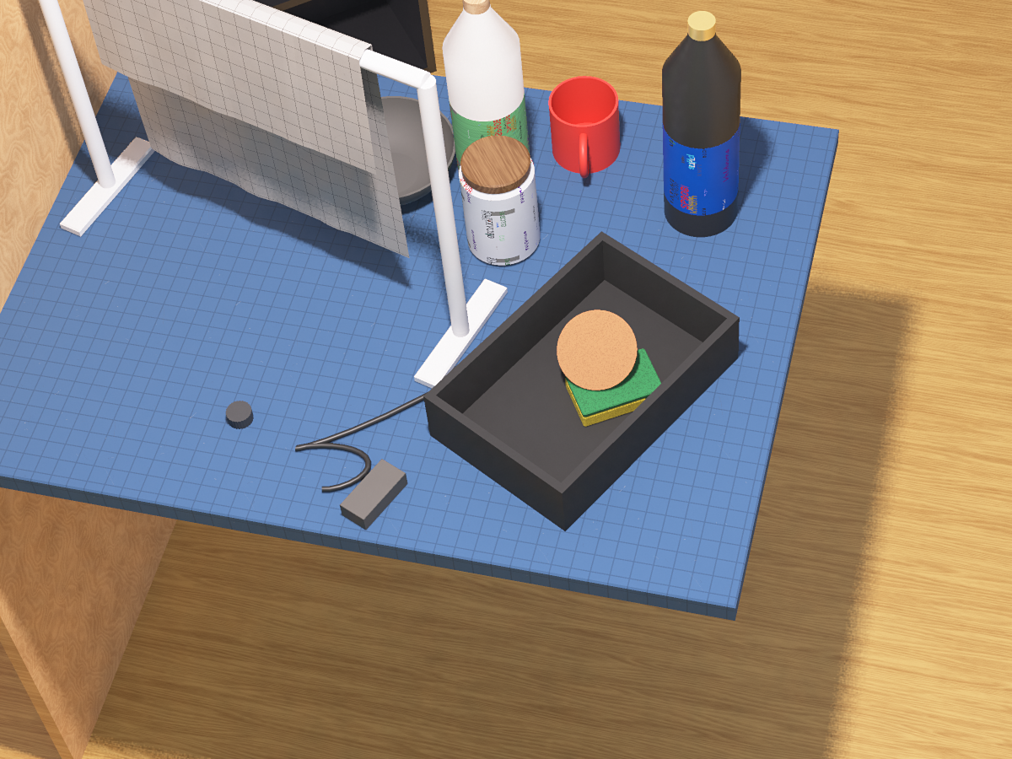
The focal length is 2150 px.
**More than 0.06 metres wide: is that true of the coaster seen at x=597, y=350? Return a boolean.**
True

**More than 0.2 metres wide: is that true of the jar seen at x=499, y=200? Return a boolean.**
False

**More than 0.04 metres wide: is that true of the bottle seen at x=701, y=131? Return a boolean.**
True

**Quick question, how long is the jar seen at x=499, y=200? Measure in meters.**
0.16 metres

